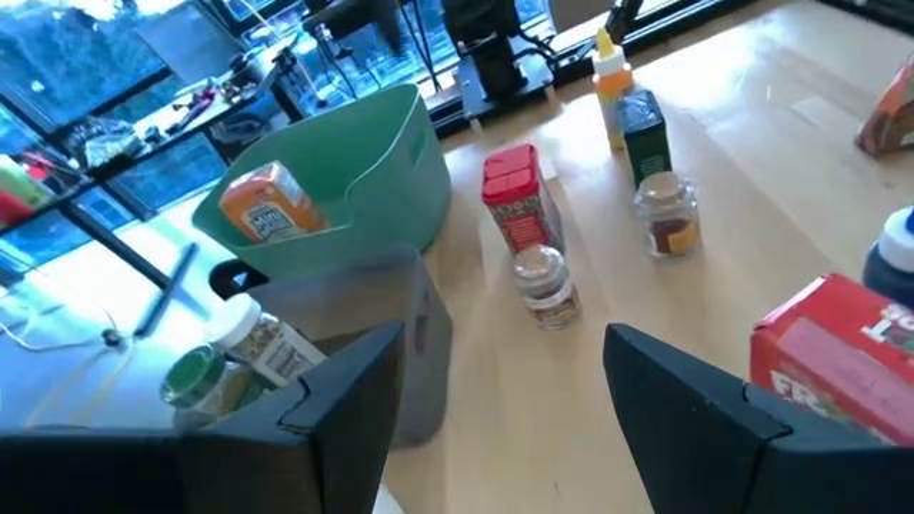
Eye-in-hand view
to get to the green-lidded jar at x=210, y=386, which way does the gripper go and how far on each axis
Answer in centimetres. -> Left 18.6 centimeters, down 13.6 centimeters, forward 17.5 centimeters.
Identify whether the white-capped jar at x=246, y=330 is left or right of the gripper in the image. -> Left.
Depth of the blue-capped bottle at x=890, y=257 from the viewer? Answer in centimetres. -> Around 20.0 centimeters.
